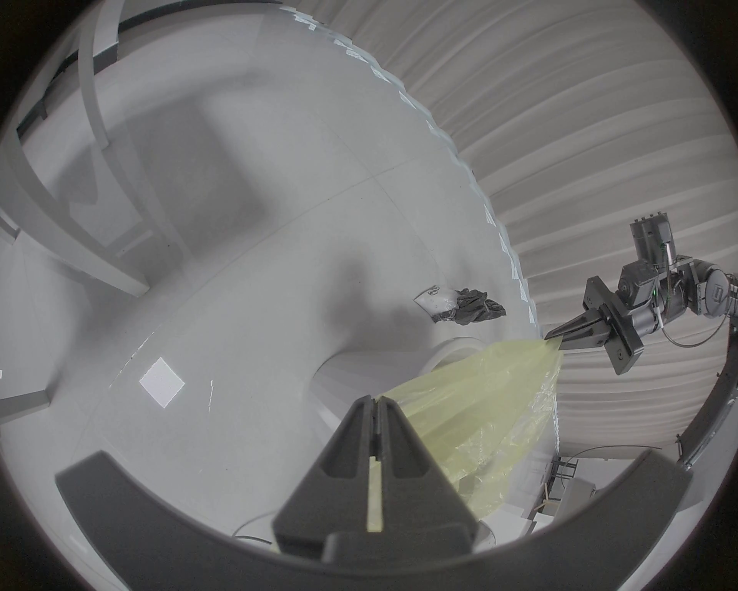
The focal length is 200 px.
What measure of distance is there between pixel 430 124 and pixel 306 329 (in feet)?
3.72

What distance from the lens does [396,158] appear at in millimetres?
569

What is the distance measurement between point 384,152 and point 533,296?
1142mm

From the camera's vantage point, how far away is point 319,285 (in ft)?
1.20

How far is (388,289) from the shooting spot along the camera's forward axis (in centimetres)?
45.3

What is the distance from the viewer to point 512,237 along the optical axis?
0.94 m

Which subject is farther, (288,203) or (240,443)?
(288,203)

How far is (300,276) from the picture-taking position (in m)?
0.35

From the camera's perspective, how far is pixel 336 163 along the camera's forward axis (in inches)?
17.13

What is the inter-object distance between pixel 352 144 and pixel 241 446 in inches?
28.65

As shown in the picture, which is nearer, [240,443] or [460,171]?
[240,443]

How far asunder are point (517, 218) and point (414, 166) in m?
0.69

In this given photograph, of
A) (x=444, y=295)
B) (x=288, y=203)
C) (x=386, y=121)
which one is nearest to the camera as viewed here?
(x=288, y=203)

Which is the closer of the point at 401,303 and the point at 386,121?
the point at 401,303

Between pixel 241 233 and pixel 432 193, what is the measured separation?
0.62m

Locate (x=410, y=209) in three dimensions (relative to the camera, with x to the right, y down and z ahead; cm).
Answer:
(12.5, -25.4, 55.2)

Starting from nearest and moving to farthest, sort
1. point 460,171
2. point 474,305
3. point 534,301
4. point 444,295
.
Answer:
point 474,305
point 444,295
point 460,171
point 534,301

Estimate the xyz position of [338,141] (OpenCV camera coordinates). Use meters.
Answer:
(-0.079, -0.417, 0.450)

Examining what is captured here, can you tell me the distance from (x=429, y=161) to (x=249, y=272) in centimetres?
76.8

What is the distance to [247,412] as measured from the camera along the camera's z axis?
25.8 cm

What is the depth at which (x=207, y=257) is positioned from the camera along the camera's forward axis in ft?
0.86

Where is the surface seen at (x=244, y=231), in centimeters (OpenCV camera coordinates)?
(-21.4, -11.3, 30.2)

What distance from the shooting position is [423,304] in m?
0.48
